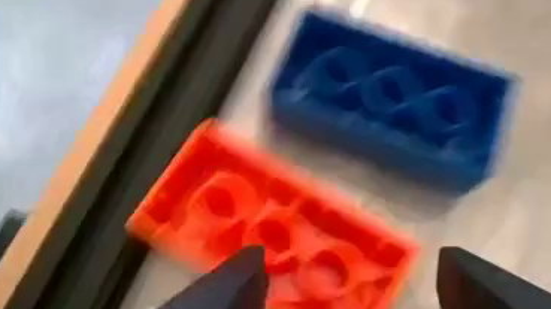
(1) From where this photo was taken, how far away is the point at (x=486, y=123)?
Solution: 130 mm
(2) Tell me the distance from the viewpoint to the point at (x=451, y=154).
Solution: 127 mm
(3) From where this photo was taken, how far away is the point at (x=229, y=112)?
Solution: 151 mm
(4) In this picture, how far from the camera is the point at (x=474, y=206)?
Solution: 141 mm
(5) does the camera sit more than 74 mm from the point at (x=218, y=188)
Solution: yes
